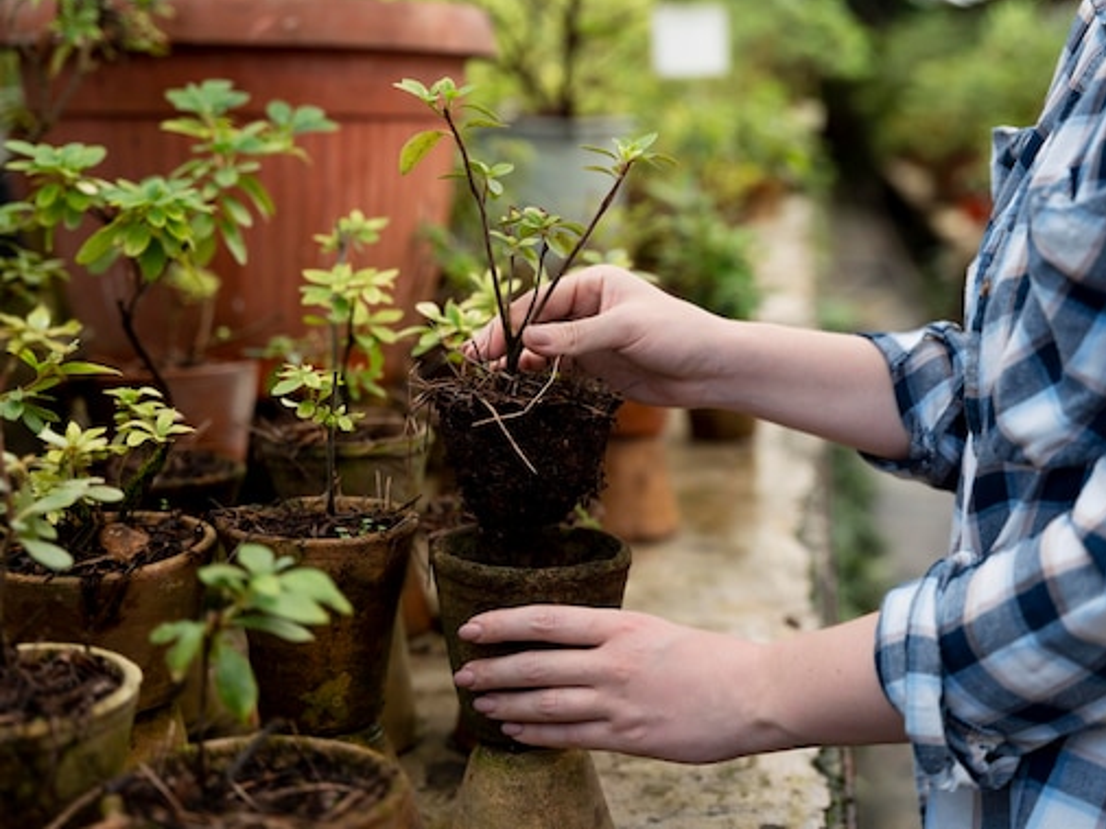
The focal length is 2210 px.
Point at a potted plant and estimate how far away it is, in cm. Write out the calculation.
Position in the image: (335, 515)
Endpoints: (326, 733), (353, 213)
Span in the image = √((353 - 326)² + (733 - 213)²) = 521 px
Physical span ≈ 31.2 cm
Depth = focal length × physical span / span in the image = 2210 × 31.2 / 521 = 132.3 cm
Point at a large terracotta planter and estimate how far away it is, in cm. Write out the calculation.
Position in the image: (302, 191)
Endpoints: (71, 300), (473, 7)
Span in the image = √((473 - 71)² + (300 - 7)²) = 497 px
Physical span ≈ 44.3 cm
Depth = focal length × physical span / span in the image = 2210 × 44.3 / 497 = 197.0 cm
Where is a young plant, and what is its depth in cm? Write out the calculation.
Position in the image: (508, 403)
Endpoints: (468, 88), (530, 565)
Span in the image = √((530 - 468)² + (565 - 88)²) = 481 px
Physical span ≈ 27.9 cm
Depth = focal length × physical span / span in the image = 2210 × 27.9 / 481 = 128.2 cm
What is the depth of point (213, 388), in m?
1.733
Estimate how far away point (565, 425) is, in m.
1.270
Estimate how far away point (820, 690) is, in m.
1.140
